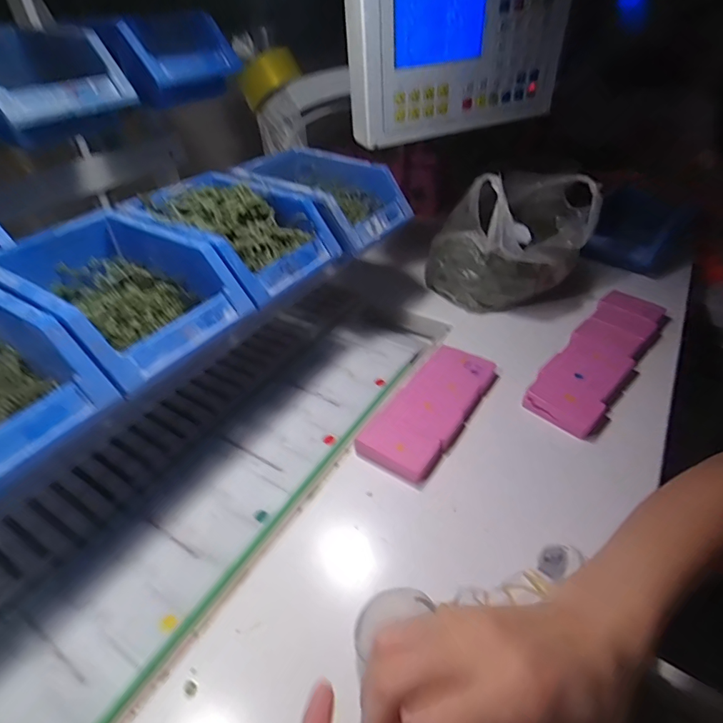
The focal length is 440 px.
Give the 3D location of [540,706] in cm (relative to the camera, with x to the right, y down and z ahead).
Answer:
(6.4, 12.3, 15.9)

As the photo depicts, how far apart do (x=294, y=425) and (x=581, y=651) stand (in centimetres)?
31.0

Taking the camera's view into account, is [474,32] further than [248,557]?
Yes

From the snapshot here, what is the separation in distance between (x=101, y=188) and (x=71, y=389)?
1.456ft

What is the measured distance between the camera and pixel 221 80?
0.516m

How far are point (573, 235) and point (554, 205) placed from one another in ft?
0.242

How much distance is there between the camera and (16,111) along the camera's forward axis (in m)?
0.367

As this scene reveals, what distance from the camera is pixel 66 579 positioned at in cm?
34.4

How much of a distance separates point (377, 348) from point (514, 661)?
39.5cm

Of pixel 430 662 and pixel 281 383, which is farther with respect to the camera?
pixel 281 383

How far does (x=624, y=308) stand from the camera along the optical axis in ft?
1.881

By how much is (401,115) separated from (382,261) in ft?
0.896

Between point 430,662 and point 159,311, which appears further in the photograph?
point 159,311

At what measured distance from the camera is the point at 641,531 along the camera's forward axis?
266mm

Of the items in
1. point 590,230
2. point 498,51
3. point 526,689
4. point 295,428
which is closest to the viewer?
point 526,689

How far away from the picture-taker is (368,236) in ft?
1.567

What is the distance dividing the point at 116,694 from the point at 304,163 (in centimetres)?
55.3

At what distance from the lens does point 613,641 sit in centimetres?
19.8

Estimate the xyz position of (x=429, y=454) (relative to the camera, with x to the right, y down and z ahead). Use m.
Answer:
(0.062, 0.085, 0.407)

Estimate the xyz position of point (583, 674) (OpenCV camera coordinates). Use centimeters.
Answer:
(8.9, 12.5, 17.9)

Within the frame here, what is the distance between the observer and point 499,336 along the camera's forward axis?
591 millimetres

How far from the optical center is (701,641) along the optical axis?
12.78 inches

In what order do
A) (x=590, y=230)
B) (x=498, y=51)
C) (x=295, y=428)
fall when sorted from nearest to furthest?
(x=295, y=428) < (x=498, y=51) < (x=590, y=230)
